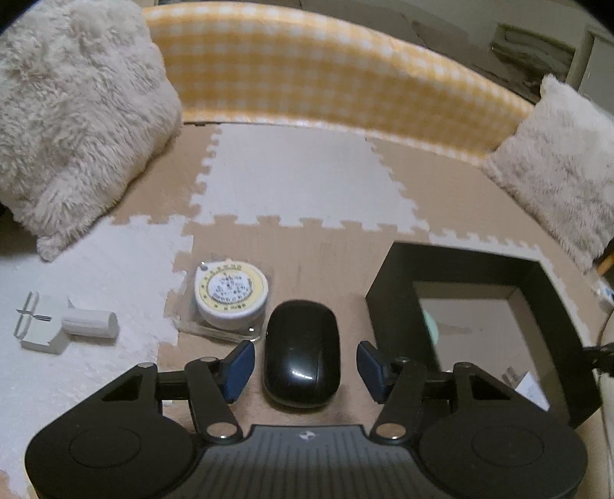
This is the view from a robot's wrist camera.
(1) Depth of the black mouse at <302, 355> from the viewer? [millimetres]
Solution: 175 mm
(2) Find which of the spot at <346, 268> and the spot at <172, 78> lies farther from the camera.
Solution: the spot at <172, 78>
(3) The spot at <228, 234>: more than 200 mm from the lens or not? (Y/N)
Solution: Y
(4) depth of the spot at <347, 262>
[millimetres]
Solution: 278 mm
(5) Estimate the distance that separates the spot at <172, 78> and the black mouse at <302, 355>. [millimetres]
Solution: 499 mm
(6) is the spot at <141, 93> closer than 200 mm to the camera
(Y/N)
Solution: N
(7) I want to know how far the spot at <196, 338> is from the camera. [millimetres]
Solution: 200 mm
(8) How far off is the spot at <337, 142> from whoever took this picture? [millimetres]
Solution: 471 mm
